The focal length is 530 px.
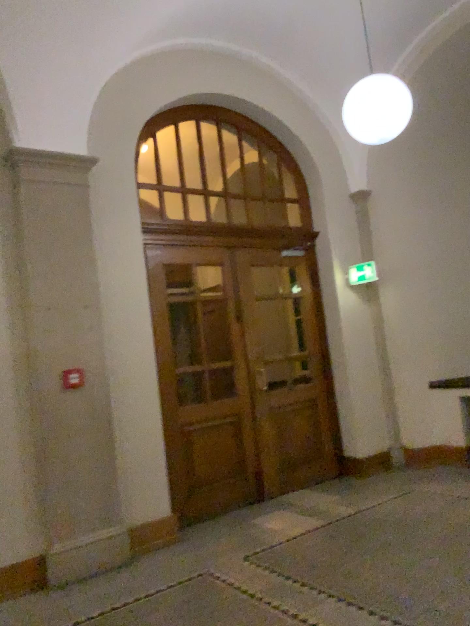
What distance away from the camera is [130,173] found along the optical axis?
188 inches

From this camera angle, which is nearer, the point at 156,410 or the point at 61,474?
the point at 61,474

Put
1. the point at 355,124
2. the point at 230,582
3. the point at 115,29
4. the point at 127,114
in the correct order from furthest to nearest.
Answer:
the point at 127,114
the point at 115,29
the point at 355,124
the point at 230,582

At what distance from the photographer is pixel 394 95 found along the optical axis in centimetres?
376

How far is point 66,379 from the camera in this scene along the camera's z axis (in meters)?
4.05

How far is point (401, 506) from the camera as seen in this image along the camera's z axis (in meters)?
4.66

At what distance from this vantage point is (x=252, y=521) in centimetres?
472

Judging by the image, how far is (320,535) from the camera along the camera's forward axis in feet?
13.7

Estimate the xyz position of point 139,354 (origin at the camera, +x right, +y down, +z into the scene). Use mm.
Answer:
(-817, 419, 4543)

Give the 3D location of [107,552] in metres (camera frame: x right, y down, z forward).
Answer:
(-0.96, 1.88, 4.00)

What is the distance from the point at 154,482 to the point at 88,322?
4.84 ft

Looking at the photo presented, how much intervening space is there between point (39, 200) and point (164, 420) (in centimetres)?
221

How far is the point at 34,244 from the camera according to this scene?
405 cm

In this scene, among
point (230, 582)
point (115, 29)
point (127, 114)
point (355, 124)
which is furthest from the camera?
point (127, 114)

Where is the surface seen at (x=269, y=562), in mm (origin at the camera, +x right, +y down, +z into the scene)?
(254, 1839, 3764)

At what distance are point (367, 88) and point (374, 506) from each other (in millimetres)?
3538

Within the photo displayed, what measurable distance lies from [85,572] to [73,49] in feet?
13.2

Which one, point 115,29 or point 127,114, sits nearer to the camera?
point 115,29

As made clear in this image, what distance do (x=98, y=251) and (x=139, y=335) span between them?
2.62ft

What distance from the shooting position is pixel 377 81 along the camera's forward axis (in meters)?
3.81

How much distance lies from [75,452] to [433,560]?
8.73 feet

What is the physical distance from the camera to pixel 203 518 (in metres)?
4.95
